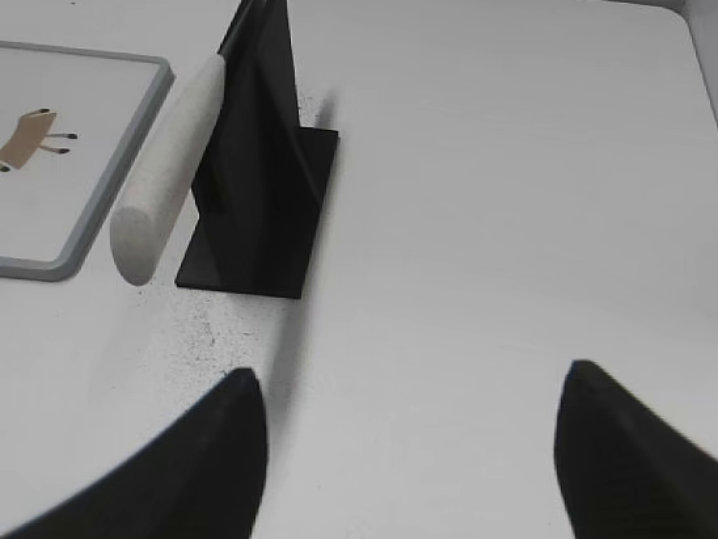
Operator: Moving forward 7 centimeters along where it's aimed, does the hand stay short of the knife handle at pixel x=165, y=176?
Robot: Yes
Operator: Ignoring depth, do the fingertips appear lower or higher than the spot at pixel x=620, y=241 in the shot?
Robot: Lower
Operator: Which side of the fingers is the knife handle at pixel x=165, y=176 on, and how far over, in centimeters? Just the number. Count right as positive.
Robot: -9.7
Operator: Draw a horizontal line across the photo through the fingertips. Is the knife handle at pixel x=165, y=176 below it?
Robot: No
